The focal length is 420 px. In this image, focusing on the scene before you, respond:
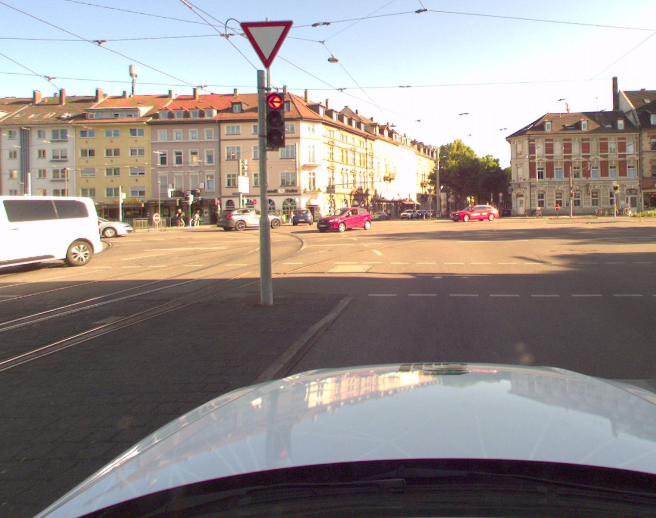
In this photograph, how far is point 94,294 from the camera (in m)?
8.67

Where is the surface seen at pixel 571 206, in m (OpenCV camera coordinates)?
(29.98, -6.12, 46.21)

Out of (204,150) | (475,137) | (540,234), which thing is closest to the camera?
(540,234)

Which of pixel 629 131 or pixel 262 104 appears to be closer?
pixel 262 104

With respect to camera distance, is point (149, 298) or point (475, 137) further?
point (475, 137)

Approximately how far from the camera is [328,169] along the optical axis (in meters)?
61.9

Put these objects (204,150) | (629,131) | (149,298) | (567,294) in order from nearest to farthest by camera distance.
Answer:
(567,294) < (149,298) < (629,131) < (204,150)

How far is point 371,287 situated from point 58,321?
4.42m

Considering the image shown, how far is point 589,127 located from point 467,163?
19614 millimetres

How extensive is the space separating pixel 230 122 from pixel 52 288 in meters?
55.6

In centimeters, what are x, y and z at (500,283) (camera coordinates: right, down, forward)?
(325, 49, 747)

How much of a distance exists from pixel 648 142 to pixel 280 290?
6055 cm

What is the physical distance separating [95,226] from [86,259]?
921mm

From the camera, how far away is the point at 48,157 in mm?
68196

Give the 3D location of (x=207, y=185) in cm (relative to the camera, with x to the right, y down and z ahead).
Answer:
(-1597, -1043, 6350)

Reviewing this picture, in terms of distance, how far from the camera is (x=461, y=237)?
17835 millimetres

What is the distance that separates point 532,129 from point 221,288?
5504cm

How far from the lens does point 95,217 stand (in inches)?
534

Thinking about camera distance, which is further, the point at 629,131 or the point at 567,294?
the point at 629,131

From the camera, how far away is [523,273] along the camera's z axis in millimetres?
8530

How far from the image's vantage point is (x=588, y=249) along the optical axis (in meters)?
12.2

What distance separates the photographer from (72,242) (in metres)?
13.1

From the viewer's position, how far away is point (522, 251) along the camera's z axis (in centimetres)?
1214
